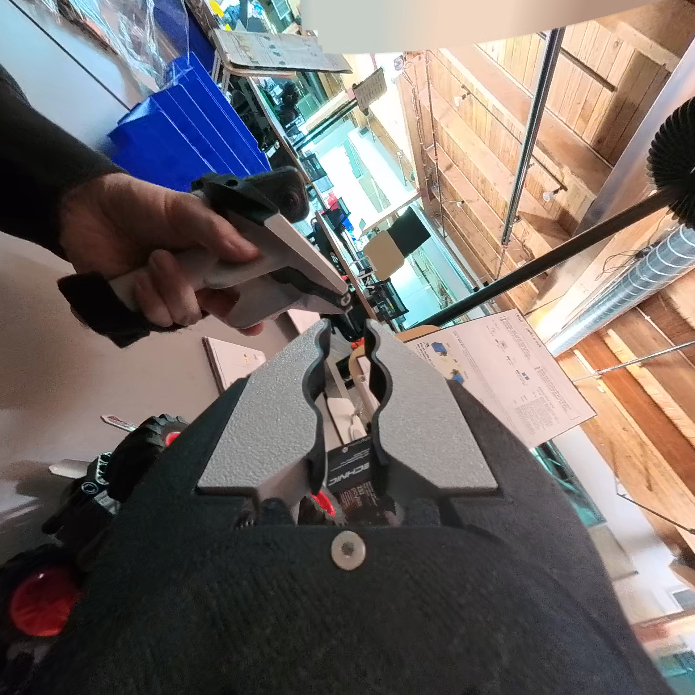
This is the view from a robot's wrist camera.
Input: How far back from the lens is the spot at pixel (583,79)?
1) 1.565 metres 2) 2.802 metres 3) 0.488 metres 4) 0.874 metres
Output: 2)
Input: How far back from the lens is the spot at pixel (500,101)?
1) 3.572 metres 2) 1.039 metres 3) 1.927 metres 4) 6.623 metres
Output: 1)
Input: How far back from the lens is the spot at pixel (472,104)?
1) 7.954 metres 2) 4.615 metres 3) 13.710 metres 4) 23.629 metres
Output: 2)
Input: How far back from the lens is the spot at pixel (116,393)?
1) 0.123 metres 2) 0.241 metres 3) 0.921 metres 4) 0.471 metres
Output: 2)
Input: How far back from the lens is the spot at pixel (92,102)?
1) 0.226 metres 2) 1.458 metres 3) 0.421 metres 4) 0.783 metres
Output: 3)
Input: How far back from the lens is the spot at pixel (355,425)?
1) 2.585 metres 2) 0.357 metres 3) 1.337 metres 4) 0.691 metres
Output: 4)
